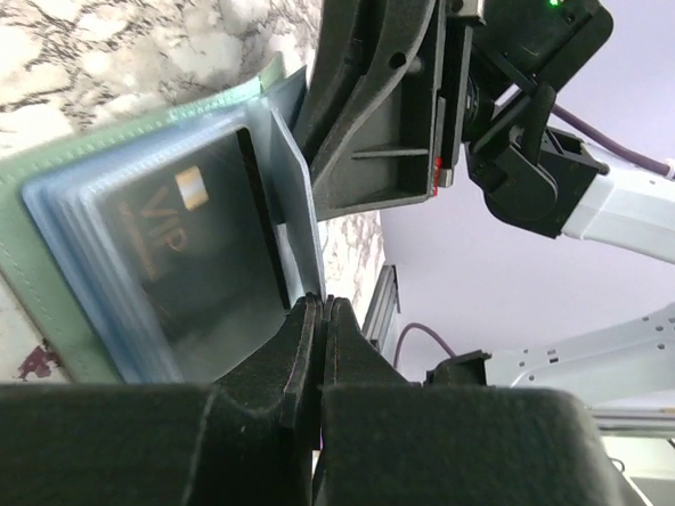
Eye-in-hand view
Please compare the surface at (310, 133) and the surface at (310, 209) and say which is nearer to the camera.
The surface at (310, 209)
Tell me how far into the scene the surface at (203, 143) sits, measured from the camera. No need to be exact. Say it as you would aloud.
Fourteen centimetres
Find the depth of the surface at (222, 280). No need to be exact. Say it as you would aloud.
Fifteen centimetres
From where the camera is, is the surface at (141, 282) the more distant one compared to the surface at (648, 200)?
No
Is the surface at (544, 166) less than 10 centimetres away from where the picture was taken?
No
